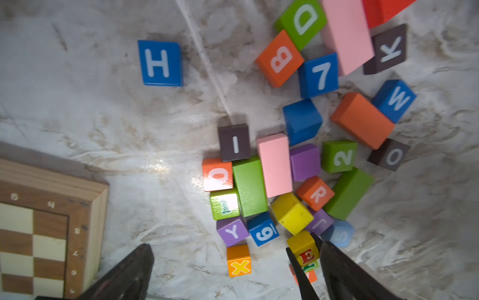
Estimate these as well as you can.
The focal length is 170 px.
[INFO] measured fingertip distance to the long green block at (355, 181): 166 millimeters
[INFO] fingers to the yellow cube at (293, 215) forward along the tool axis: 69 millimeters
[INFO] end effector lateral offset to the yellow cube at (293, 215): 59 millimeters to the right
